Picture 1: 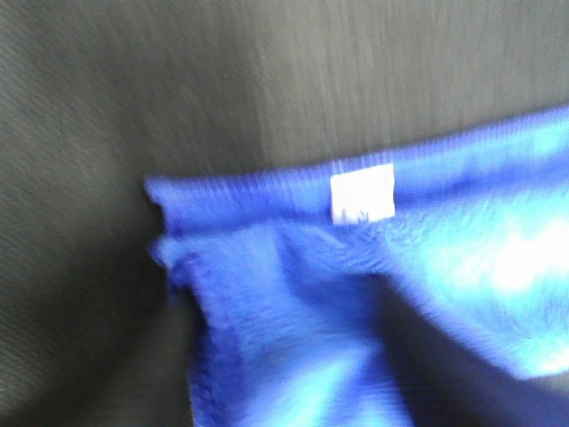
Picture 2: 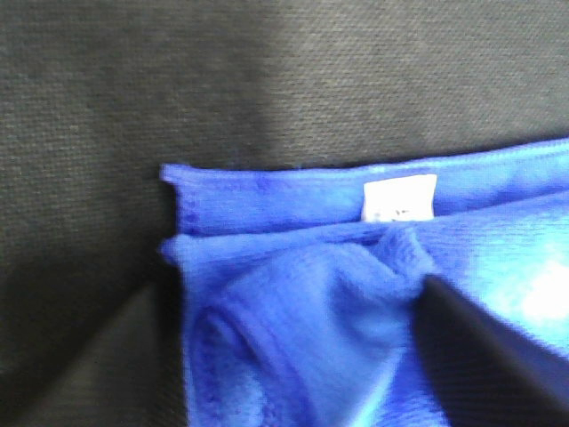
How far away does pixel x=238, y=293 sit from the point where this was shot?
11 cm or so.
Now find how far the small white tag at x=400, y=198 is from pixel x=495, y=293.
I'd say 4 cm.
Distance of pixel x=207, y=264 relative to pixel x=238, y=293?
Somewhere around 1 cm.
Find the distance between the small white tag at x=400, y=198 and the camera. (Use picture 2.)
13 cm, roughly.
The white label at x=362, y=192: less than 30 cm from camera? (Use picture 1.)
Yes
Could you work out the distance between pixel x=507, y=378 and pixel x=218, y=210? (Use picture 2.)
That's roughly 7 cm.
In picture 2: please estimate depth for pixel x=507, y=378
Estimated at 7 cm.
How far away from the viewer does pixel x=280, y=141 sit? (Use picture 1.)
15 cm.
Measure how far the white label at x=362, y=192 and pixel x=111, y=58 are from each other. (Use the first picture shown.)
About 9 cm apart.
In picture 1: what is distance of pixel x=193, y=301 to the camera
About 11 cm.
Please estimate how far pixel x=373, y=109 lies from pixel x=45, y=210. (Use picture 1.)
About 11 cm apart.
